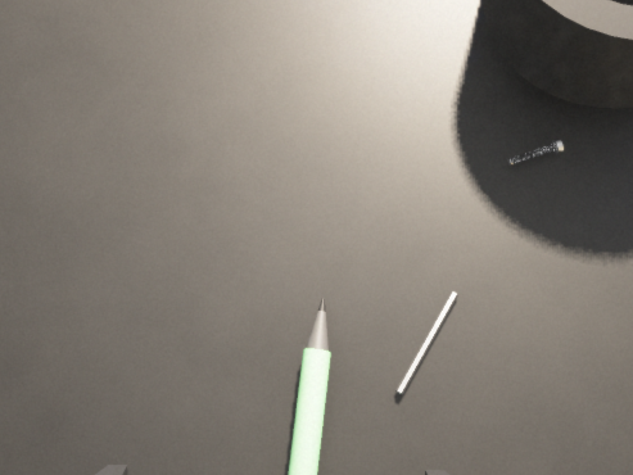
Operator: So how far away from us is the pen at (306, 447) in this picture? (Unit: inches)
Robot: 10.1 in
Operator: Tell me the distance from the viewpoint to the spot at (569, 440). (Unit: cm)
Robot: 26.3 cm
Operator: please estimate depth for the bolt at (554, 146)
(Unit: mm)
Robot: 294 mm
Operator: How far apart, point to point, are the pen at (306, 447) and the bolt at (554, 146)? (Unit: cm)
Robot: 15.2 cm
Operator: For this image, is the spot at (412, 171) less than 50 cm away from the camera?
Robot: yes
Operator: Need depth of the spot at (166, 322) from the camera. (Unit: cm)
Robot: 28.6 cm
